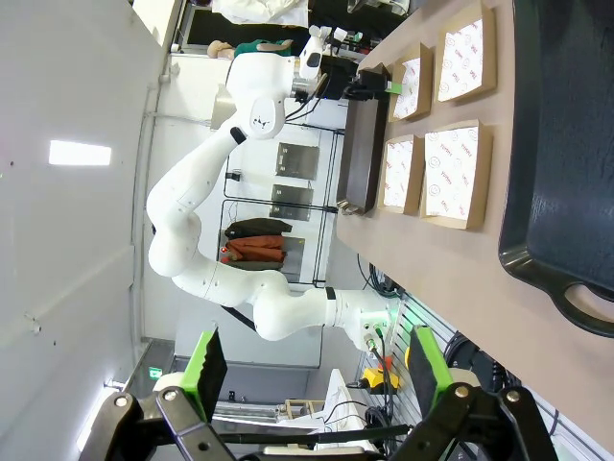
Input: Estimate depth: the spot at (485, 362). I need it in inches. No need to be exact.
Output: 21 inches
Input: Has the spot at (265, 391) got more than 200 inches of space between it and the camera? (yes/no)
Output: No
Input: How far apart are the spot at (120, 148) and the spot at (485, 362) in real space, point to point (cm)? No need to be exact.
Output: 377 centimeters
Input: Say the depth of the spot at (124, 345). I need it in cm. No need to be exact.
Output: 366 centimeters
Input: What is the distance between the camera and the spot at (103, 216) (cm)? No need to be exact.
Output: 304 centimeters
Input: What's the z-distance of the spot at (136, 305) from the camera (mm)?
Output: 4052 millimeters
